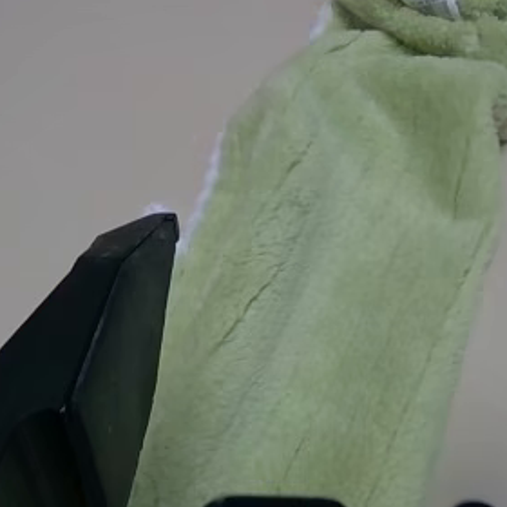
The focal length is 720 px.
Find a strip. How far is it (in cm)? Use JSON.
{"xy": [344, 252], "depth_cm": 24.5}
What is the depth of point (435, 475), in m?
0.20
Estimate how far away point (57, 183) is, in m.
0.32
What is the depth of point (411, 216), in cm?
25.8
